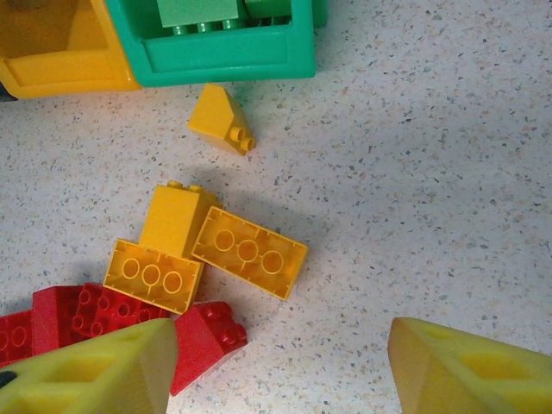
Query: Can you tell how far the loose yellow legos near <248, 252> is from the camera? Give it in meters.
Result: Approximately 0.192 m.
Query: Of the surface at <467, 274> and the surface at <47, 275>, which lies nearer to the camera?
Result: Should be the surface at <467, 274>.
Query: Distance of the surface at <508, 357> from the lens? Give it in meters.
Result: Looks like 0.068 m.
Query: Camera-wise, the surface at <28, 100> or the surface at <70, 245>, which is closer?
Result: Closer: the surface at <70, 245>
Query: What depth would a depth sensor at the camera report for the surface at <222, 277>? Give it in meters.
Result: Estimated at 0.216 m.
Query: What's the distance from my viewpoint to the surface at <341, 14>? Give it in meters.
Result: About 0.227 m.
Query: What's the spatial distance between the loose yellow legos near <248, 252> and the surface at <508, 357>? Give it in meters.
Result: Just about 0.140 m.
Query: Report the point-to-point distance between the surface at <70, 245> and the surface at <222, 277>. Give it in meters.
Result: It comes to 0.131 m.
